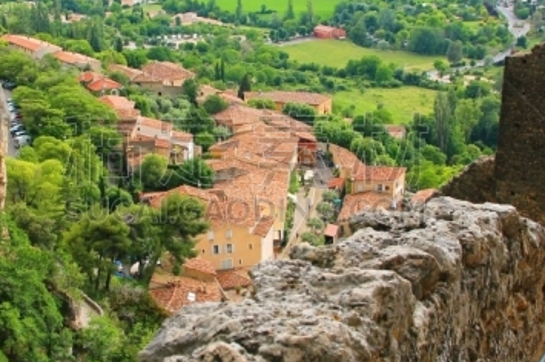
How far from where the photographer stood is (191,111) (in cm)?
7398

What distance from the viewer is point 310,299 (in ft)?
10.6

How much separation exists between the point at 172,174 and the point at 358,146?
14321mm

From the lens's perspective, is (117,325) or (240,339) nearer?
(240,339)

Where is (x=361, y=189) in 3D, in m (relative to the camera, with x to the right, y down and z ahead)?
(5.16, 0.49, 56.00)

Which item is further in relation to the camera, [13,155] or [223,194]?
[13,155]

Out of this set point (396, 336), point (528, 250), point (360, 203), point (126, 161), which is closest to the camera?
point (396, 336)

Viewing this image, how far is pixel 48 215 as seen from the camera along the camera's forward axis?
152 feet

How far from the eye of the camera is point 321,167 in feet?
213

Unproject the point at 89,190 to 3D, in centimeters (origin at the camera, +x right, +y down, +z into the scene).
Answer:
(-1002, 55, 5236)

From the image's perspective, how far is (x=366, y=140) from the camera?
6695cm

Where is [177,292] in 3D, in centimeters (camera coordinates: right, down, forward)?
(-411, 480, 4139)

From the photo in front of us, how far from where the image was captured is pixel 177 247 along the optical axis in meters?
44.2

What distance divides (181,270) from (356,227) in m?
41.3

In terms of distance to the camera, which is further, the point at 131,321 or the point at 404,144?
the point at 404,144

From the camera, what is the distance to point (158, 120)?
70.8 metres

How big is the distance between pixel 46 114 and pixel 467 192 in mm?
51631

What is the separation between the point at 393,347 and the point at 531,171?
45.0ft

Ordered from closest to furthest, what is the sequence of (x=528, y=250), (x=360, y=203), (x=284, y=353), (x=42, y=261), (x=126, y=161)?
(x=284, y=353) < (x=528, y=250) < (x=42, y=261) < (x=360, y=203) < (x=126, y=161)

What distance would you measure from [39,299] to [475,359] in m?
30.8

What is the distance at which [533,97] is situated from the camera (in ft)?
52.0

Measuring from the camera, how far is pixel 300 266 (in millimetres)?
3621

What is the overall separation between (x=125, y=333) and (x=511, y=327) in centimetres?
3402
